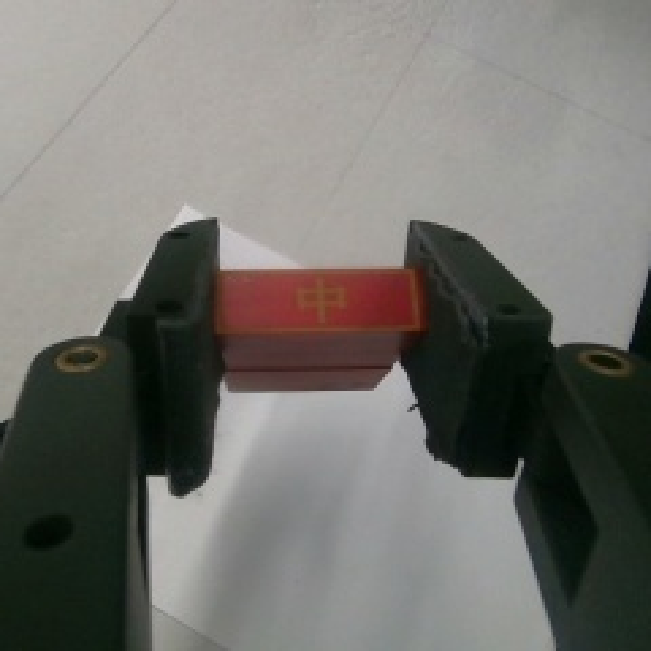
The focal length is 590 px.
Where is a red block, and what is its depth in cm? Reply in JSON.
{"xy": [316, 326], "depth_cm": 8.3}
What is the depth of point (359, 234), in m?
0.195
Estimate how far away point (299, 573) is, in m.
0.153
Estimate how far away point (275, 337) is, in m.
0.084
